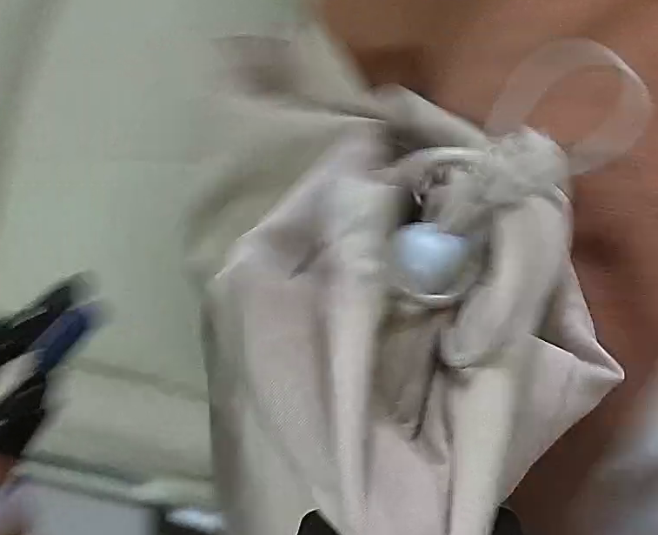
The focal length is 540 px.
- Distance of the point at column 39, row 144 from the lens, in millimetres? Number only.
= 594
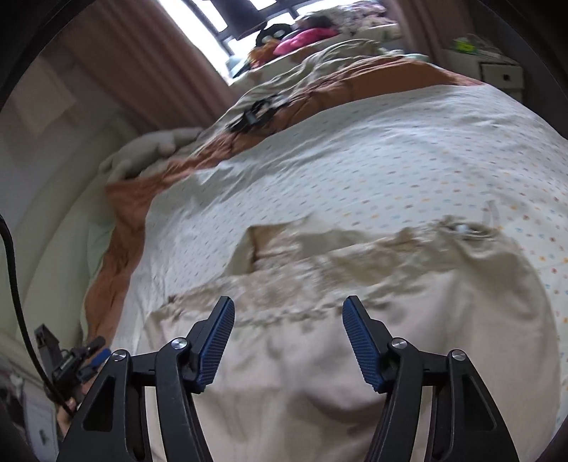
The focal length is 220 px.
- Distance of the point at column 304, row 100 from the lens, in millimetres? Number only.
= 516
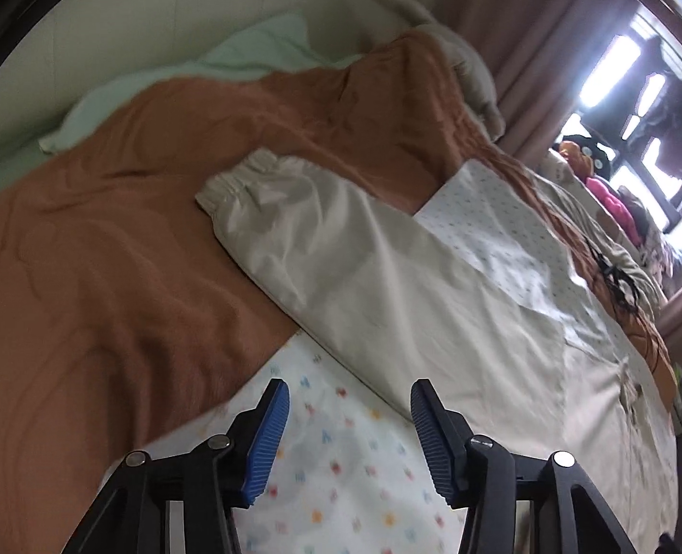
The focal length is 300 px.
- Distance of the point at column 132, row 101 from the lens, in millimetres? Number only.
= 259
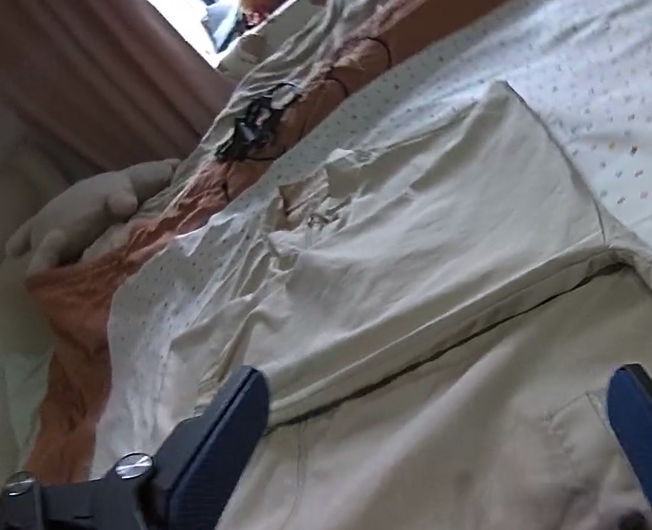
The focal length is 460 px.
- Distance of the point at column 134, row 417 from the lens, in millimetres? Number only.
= 719
